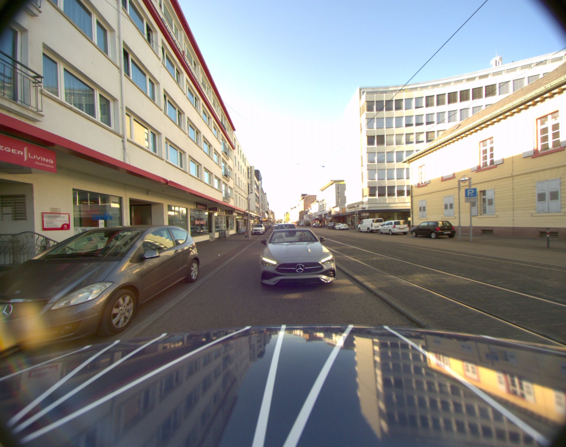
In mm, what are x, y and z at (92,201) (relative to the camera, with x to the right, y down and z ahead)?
(-8060, -1018, 8342)

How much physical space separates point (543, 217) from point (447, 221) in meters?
7.14

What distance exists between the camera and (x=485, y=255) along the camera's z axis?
29.3 ft

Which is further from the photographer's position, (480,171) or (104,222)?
(480,171)

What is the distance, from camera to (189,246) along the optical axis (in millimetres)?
5554

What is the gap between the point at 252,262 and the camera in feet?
29.1

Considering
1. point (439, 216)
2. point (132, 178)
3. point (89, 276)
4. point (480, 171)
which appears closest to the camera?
point (89, 276)

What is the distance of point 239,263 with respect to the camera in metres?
8.73

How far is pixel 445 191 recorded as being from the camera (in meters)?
19.7

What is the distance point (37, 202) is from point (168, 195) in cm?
586

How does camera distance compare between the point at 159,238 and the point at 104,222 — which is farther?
the point at 104,222

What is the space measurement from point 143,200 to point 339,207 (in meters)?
53.2

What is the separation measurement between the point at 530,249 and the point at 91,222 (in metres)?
19.6

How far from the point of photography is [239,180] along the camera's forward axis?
1353 inches

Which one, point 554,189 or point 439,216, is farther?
point 439,216

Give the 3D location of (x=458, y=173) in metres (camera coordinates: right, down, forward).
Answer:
(16.02, -4.76, 18.21)

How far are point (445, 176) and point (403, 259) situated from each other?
56.7 ft

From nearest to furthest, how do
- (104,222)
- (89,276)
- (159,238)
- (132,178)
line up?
(89,276) → (159,238) → (132,178) → (104,222)

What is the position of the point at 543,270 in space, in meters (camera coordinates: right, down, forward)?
(7.63, 1.31, 5.84)

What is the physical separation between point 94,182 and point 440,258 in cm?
1345

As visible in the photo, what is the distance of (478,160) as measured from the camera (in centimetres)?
1637

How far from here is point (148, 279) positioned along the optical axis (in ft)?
11.7

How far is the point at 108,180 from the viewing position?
7.09 m
